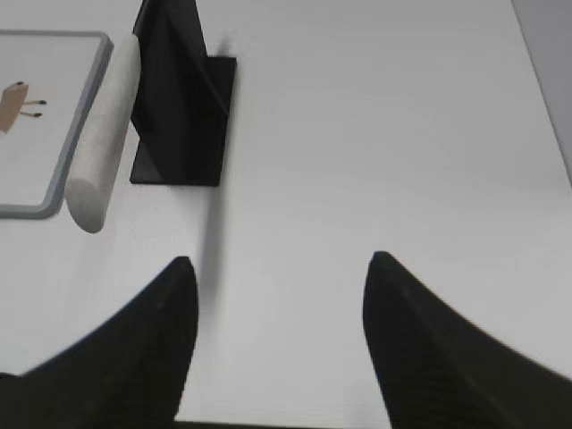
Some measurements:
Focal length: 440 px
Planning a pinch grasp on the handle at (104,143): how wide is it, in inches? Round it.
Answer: roughly 1 inch
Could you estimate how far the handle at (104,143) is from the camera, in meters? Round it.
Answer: roughly 0.23 meters
